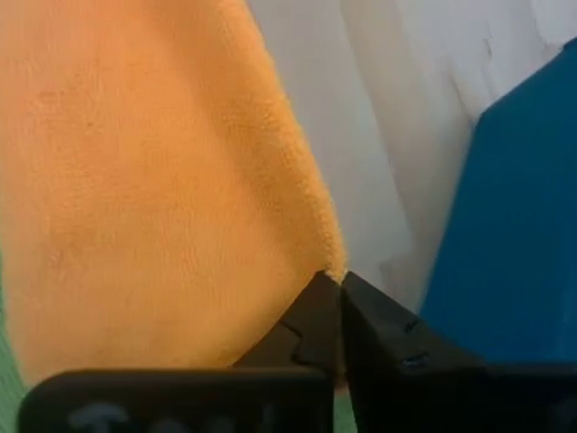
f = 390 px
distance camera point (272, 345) 6.5 centimeters.
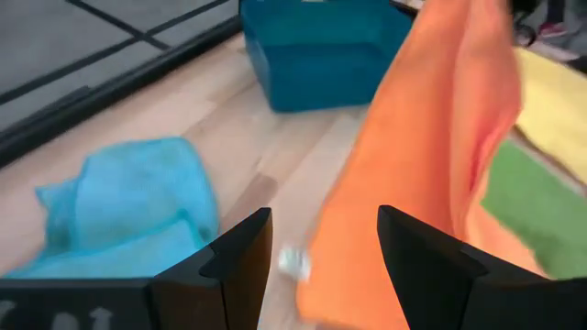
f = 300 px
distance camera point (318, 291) 24.3 centimeters.
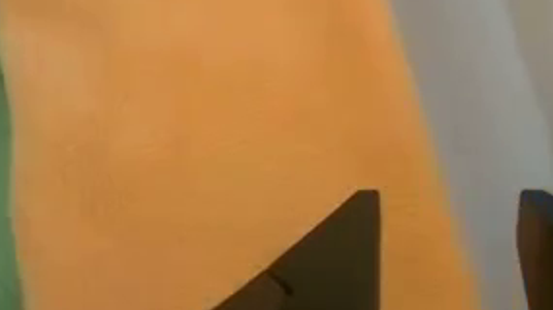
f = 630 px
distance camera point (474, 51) 18.7 centimeters.
